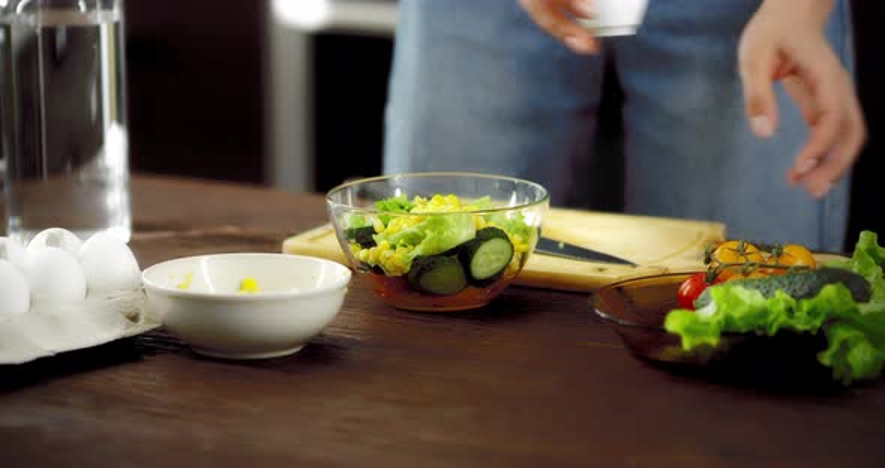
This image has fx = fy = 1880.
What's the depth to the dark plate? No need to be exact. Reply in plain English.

The distance between the lens and the dark plate is 1.4 metres.

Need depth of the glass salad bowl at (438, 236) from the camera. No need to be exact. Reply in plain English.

Measured from the camera, the glass salad bowl at (438, 236) is 1.5 metres away.

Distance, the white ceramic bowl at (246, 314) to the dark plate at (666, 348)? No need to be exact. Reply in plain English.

The white ceramic bowl at (246, 314) and the dark plate at (666, 348) sit about 0.3 metres from each other.

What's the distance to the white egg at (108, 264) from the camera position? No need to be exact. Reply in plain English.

In camera coordinates, the white egg at (108, 264) has a depth of 1.5 metres.

